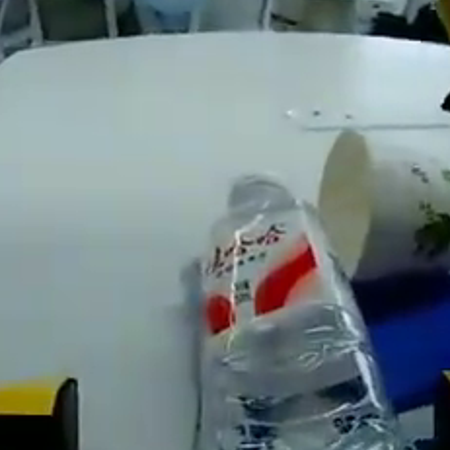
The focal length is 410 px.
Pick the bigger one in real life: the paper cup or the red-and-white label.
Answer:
paper cup
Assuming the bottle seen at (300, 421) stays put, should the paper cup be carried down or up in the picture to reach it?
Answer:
down
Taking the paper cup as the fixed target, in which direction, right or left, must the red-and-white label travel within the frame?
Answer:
right
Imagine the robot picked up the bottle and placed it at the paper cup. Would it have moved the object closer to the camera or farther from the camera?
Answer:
farther
